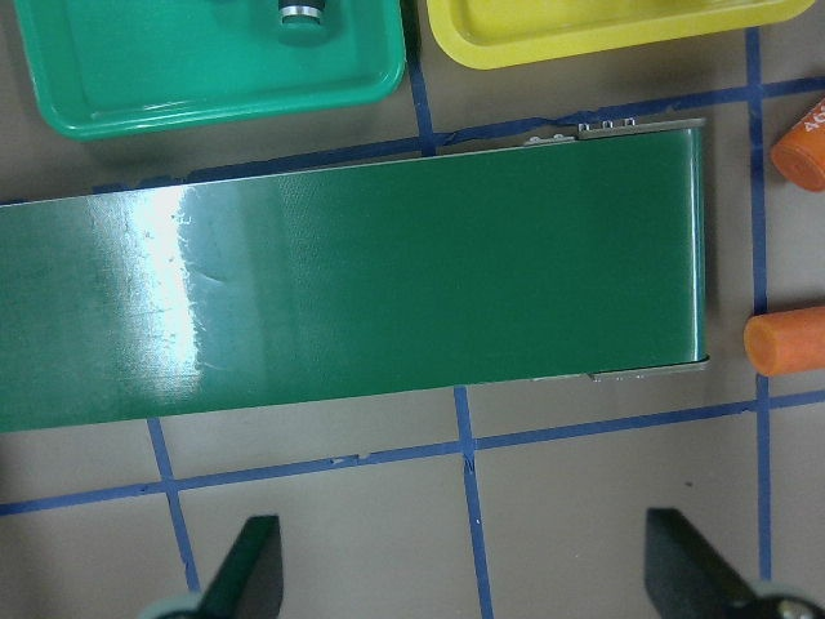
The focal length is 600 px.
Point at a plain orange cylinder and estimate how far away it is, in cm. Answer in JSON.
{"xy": [783, 341], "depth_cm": 43.0}
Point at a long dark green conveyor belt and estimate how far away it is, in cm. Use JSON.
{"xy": [534, 261], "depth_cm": 38.3}
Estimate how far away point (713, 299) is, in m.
0.460
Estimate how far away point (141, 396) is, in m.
0.398
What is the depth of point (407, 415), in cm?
47.9
